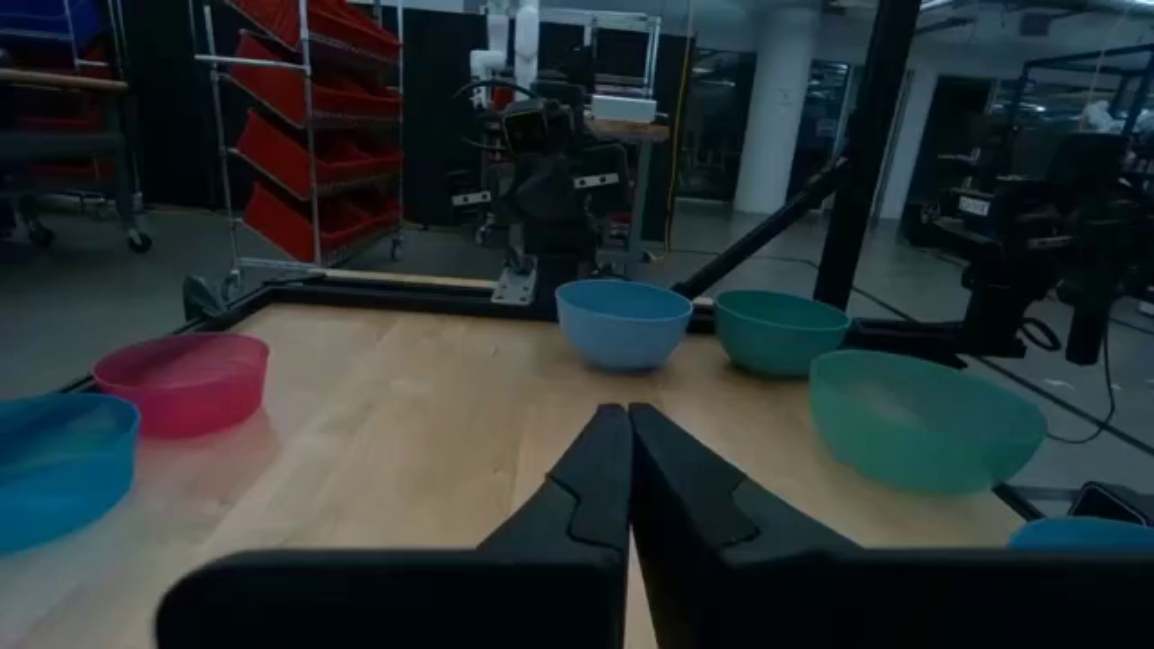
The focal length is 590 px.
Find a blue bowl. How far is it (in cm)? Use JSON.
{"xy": [619, 339], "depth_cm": 59.3}
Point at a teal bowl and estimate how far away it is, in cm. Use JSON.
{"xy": [779, 327], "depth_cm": 60.2}
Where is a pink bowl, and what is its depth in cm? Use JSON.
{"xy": [177, 361], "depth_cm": 49.7}
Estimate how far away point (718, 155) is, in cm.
555.0
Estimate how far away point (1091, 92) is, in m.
4.412
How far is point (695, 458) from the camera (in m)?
0.081
